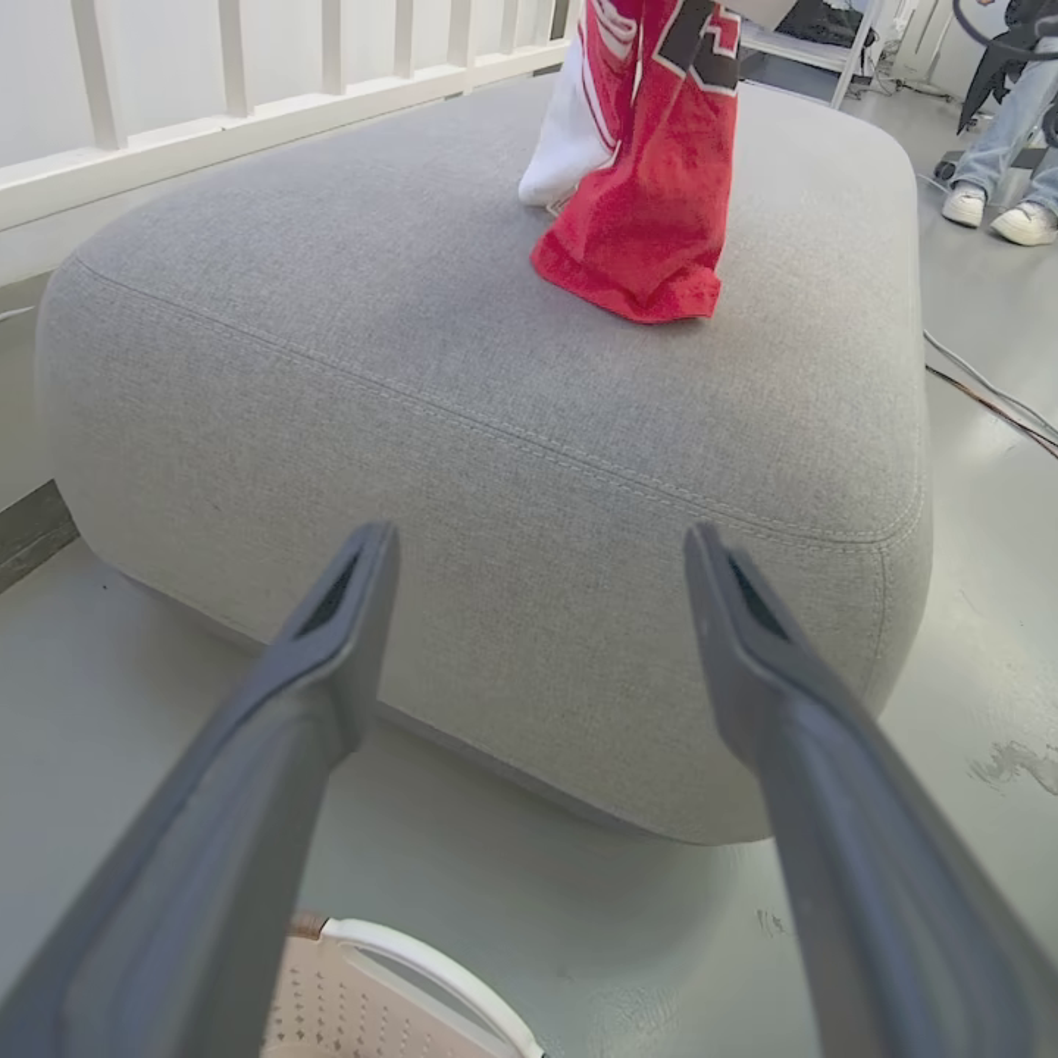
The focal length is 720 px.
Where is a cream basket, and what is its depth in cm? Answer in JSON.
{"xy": [400, 970], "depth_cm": 34.2}
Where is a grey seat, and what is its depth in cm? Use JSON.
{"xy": [459, 338], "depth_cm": 36.4}
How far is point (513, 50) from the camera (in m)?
1.55
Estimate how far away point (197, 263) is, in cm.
39.1
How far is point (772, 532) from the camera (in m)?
0.32
